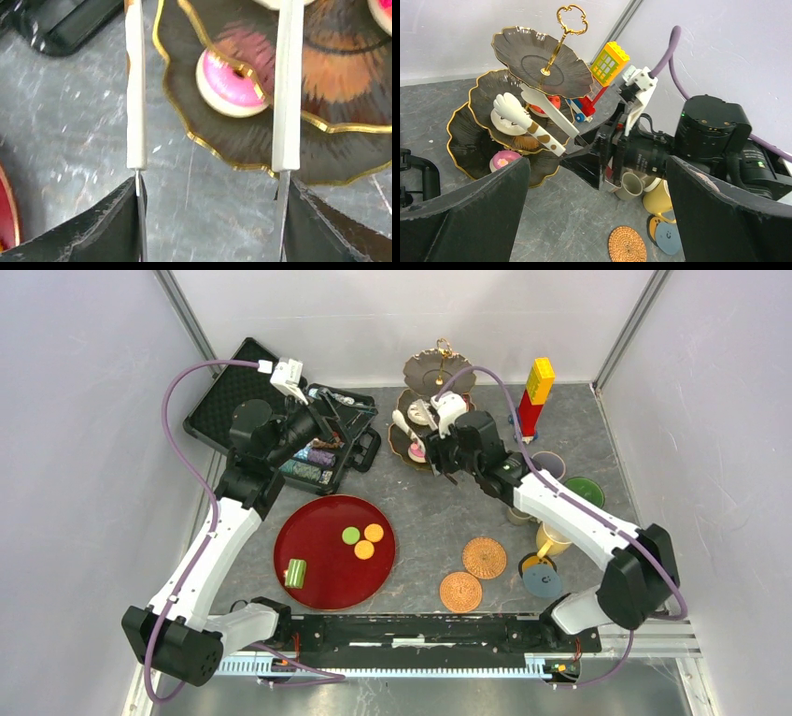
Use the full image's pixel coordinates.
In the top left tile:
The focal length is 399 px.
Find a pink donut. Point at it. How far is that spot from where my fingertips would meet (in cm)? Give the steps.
Where the fingertips would meet: at (212, 184), depth ≈ 15.0 cm
Pink donut: at (229, 83), depth ≈ 31.3 cm
Ahead = object depth − fingertip depth = 31.3 − 15.0 = 16.3 cm
Right of the fingertips ≈ 1.1 cm
Down from the fingertips ≈ -6.1 cm
Distance = √(ahead² + right² + down²) = √(16.3² + 1.1² + (-6.1)²) = 17.4 cm
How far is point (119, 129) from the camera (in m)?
0.351
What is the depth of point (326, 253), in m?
0.090
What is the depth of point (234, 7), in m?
0.230
